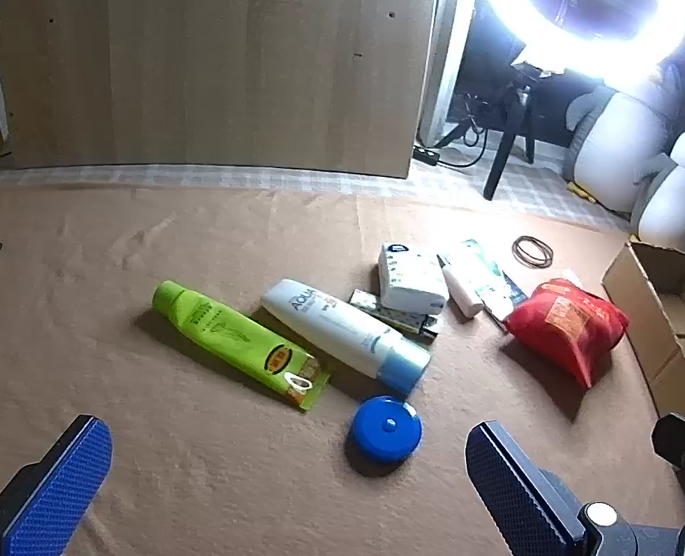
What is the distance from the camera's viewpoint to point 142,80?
437 millimetres

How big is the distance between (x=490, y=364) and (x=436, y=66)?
0.416 m

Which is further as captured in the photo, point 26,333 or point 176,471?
point 26,333

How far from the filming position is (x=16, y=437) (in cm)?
23.5

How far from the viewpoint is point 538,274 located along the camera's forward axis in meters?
0.453

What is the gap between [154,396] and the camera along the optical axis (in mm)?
288

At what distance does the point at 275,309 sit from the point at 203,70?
30.6cm

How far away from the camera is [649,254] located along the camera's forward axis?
17.16 inches

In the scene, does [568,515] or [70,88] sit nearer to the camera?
[568,515]

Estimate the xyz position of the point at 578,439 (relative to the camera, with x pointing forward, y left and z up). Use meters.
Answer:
(0.311, -0.207, -0.134)

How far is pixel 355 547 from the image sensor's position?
23.6cm

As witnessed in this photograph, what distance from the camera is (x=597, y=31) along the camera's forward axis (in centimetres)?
40.8

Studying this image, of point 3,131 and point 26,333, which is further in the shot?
point 3,131

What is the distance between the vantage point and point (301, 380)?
0.313 meters

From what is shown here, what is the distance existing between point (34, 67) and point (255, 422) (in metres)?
0.511

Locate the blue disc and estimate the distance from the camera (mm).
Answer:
(386, 426), 287 mm

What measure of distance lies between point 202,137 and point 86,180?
0.160 m

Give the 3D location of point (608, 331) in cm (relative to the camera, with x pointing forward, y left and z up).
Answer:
(34.6, -25.2, -4.7)
